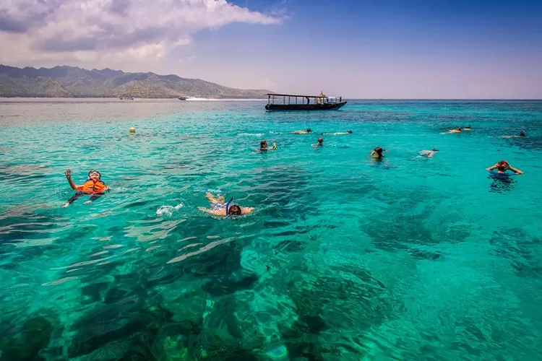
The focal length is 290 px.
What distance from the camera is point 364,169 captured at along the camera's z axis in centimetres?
1919

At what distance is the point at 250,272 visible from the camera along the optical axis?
7.69m

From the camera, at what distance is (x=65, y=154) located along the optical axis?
22391mm

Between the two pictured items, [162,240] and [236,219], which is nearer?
[162,240]

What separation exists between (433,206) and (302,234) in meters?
6.34

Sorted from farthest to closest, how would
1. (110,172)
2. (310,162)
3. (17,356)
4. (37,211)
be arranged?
1. (310,162)
2. (110,172)
3. (37,211)
4. (17,356)

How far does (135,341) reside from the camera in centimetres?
535

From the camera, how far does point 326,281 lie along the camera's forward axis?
7.30 m

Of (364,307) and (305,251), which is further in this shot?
(305,251)

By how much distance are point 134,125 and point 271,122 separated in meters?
23.4

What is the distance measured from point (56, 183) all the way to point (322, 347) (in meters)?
15.5

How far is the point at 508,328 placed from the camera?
19.4 feet

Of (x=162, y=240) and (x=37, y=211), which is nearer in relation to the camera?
(x=162, y=240)

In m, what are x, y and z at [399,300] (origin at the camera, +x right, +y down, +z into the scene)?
(2.94, 2.76, 6.71)

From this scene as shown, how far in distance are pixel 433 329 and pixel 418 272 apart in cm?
203

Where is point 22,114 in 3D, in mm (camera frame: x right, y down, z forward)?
(-52296, -13930, 61625)

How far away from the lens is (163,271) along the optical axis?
7.52 m

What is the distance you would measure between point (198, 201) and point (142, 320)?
6796 millimetres

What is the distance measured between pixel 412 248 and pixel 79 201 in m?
12.8

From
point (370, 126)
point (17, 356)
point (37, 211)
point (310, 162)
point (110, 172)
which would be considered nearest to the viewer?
point (17, 356)

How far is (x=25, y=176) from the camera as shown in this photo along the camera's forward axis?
52.5ft

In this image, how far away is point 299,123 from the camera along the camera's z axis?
53.9 m

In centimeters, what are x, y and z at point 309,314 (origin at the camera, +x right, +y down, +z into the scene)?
(82, 284, 620)
